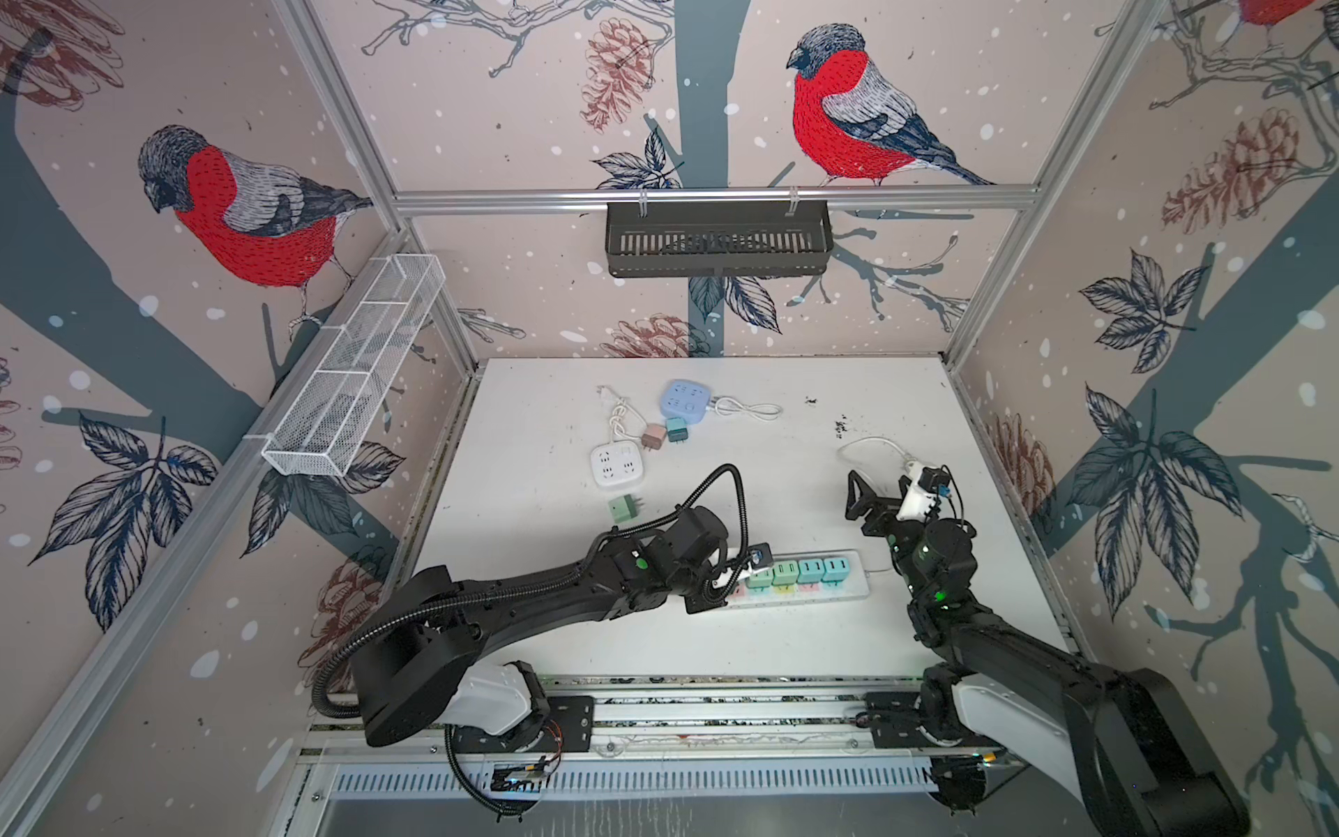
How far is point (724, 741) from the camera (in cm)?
73.5
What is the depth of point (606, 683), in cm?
81.3
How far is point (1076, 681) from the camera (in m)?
0.467
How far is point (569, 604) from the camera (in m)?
0.516
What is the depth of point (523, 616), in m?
0.476
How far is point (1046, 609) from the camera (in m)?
0.865
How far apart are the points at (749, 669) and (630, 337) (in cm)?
75.8
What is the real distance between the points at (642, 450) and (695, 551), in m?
0.434
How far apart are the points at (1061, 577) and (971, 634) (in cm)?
47.8
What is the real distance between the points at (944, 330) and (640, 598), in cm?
101.5
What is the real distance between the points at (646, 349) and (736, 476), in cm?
64.3
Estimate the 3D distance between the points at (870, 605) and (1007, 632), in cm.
29.8
